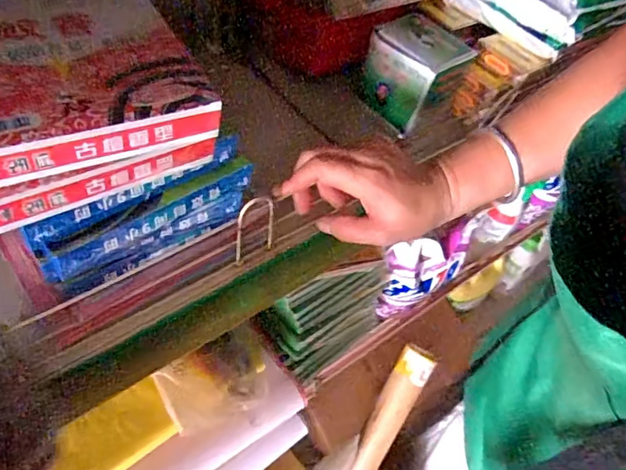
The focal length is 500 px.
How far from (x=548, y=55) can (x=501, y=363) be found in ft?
1.086

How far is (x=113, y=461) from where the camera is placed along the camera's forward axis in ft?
1.573

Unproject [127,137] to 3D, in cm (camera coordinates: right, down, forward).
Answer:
(-9.2, -4.8, 24.0)

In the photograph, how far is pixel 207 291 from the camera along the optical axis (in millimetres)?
378

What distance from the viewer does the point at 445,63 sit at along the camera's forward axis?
1.595 feet

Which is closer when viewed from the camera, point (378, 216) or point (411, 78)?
point (378, 216)

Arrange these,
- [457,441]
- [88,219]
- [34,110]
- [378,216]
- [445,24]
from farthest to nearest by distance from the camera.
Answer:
[457,441] → [445,24] → [378,216] → [88,219] → [34,110]

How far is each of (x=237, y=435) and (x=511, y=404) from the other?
0.295 metres

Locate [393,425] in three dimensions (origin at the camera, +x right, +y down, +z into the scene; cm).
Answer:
(11.7, 28.6, 78.1)

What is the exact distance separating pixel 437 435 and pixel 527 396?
453 mm

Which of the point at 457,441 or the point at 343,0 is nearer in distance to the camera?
the point at 343,0

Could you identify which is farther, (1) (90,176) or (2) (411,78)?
(2) (411,78)

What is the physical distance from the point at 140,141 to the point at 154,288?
0.135 metres

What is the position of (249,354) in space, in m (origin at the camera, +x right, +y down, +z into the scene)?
(-0.076, 0.141, 0.591)

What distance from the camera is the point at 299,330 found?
616 millimetres

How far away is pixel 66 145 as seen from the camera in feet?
0.734

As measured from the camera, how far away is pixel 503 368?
23.26 inches

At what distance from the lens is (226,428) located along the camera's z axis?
541mm

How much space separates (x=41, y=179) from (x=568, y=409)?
1.427 ft

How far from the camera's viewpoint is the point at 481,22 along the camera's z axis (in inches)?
22.33

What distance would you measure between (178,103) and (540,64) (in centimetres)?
42.4

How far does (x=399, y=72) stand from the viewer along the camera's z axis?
1.660ft

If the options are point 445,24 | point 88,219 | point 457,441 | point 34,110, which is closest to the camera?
point 34,110
